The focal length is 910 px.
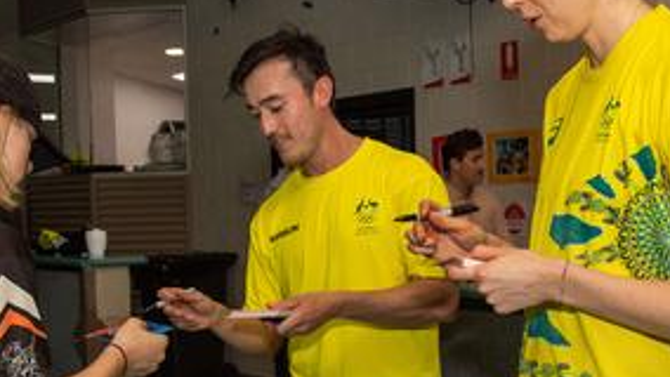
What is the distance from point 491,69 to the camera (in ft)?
18.2

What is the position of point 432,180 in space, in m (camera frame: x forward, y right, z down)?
(2.10, 0.23, -0.02)

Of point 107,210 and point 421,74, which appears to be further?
point 107,210

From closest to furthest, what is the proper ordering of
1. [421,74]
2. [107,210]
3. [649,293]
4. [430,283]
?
[649,293], [430,283], [421,74], [107,210]

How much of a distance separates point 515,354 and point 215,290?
5.45m

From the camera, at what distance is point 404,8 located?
20.2 ft

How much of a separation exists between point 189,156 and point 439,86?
9.92 ft

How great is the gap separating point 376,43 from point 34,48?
4.43 m

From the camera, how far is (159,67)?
28.5 ft

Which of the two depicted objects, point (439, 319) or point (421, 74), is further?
point (421, 74)

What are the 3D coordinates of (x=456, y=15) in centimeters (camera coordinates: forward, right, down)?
(575, 78, -111)

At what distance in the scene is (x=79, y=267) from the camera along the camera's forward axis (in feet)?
12.5

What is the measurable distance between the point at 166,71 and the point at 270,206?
21.5ft

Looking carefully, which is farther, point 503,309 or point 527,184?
point 527,184

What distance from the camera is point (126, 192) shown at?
8.18 metres

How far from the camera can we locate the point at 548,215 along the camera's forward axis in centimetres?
130

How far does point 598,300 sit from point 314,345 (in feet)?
3.46

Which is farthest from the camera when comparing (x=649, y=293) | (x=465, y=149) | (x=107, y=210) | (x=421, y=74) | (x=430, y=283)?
(x=107, y=210)

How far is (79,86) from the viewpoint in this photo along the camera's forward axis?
8839mm

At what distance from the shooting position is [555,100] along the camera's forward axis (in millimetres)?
1439

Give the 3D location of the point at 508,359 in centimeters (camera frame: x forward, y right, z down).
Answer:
(220, 43, 42)

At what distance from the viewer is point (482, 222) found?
199 inches

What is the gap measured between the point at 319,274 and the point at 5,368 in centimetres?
82
